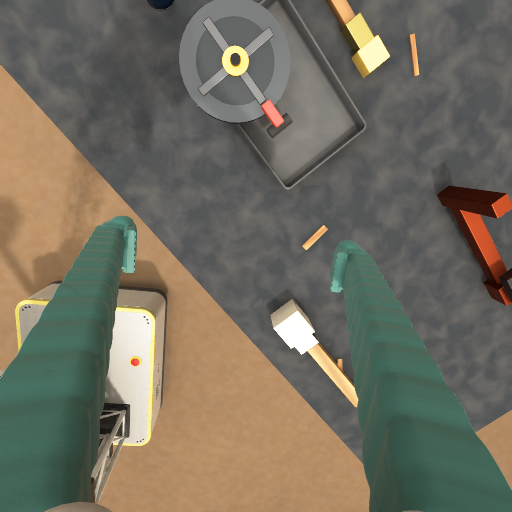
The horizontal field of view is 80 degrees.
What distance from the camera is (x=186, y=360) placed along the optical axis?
1543 mm

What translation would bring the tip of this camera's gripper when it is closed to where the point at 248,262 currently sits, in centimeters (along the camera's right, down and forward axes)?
(0.3, 1.8, 31.3)

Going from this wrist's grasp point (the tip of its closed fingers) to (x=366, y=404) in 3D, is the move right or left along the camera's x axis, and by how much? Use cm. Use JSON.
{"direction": "right", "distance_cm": 5.8}

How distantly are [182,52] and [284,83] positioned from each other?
0.160 m

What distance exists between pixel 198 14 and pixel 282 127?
0.199m

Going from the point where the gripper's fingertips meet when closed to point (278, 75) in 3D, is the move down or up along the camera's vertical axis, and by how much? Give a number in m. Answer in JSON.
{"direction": "up", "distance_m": 0.277}

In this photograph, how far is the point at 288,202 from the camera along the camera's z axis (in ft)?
1.932

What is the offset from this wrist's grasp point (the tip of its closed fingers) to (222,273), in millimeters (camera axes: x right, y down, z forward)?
(-50, 40, 316)

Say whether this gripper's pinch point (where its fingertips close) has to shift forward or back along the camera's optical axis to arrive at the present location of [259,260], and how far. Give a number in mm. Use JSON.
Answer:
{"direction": "forward", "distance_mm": 313}

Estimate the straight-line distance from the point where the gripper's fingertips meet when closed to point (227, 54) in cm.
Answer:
33.4

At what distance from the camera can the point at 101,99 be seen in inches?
20.58

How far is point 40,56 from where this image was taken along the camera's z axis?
50.1cm

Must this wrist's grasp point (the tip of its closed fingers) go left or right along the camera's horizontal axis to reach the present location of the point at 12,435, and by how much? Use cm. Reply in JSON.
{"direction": "left", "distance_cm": 2.9}

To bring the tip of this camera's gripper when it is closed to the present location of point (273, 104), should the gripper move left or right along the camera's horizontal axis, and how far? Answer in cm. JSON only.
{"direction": "right", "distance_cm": 4.7}

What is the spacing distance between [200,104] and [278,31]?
0.158 meters

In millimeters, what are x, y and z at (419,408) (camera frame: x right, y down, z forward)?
(44, 41, 82)

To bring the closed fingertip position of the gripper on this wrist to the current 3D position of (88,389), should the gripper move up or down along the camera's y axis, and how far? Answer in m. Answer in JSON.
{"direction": "down", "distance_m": 0.039}

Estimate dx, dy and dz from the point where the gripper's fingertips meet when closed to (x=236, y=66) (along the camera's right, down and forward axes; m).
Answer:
(-0.011, -0.282, 0.154)

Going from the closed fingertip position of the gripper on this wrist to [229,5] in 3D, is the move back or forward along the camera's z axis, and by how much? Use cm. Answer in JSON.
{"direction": "forward", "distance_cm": 14.0}

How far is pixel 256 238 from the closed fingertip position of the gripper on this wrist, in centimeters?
30.3
